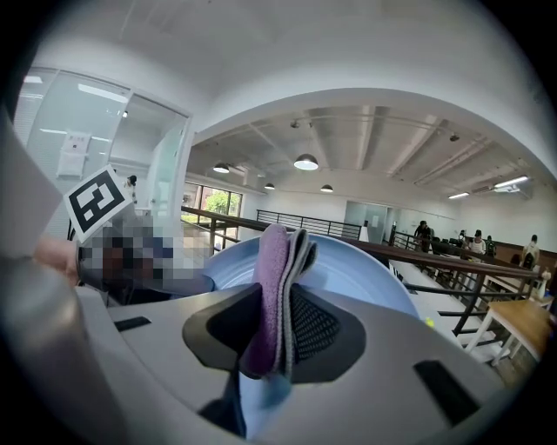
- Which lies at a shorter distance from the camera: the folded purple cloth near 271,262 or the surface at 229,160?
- the folded purple cloth near 271,262
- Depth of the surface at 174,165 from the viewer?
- 1.51 m
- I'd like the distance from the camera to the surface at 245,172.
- 4.96 m
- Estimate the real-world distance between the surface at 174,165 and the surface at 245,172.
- 3.64 m
